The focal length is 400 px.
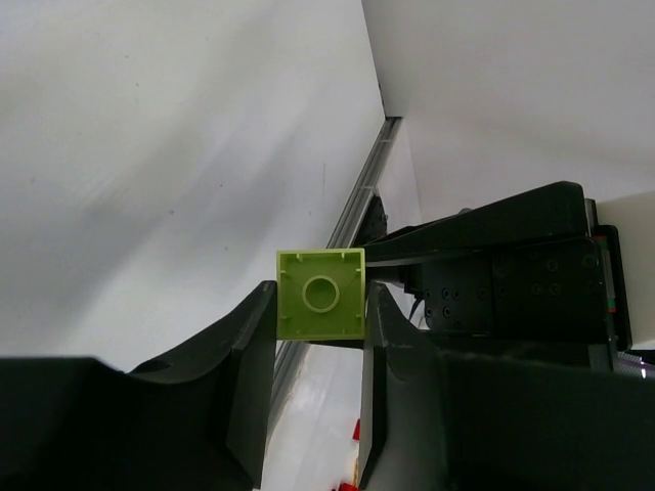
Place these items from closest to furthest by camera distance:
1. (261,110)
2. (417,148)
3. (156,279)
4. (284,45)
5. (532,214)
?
(532,214)
(156,279)
(261,110)
(284,45)
(417,148)

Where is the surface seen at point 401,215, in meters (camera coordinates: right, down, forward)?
(0.137, -0.063, 0.744)

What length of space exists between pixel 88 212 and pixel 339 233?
1.093ft

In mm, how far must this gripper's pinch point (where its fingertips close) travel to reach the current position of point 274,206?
239

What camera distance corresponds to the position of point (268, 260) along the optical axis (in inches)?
14.77

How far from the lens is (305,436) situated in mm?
432

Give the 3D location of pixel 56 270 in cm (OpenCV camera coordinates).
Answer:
(-13.7, 1.1, 20.2)

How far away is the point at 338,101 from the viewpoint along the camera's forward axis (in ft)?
1.59

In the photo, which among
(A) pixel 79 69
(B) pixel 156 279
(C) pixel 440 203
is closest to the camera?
(A) pixel 79 69

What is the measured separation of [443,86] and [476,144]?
0.409 feet

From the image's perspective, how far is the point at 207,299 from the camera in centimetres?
30.4

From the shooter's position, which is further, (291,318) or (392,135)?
(392,135)

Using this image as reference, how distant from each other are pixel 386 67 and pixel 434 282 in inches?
20.73

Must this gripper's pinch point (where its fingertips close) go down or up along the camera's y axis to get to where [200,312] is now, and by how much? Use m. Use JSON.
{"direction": "down", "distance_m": 0.030}

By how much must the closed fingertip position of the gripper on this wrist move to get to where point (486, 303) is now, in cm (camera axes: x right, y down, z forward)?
(8.3, 0.9, 4.3)

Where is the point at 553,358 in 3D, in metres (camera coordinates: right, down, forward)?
(0.086, 0.041, 0.151)

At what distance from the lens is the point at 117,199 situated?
0.23 metres

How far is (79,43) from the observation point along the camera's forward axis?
0.20m

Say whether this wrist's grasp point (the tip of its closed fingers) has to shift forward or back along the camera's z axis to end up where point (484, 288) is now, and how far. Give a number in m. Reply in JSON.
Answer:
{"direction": "forward", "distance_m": 0.045}

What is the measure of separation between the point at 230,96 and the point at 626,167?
648 mm

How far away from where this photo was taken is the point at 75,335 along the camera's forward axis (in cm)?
21.3

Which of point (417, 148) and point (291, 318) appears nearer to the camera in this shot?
point (291, 318)

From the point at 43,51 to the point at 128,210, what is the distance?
87 millimetres

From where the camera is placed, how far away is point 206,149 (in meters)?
0.29

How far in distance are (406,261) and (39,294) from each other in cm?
18.1

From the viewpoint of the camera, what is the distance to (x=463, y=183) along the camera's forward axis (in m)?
0.78

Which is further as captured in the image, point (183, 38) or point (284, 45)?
point (284, 45)
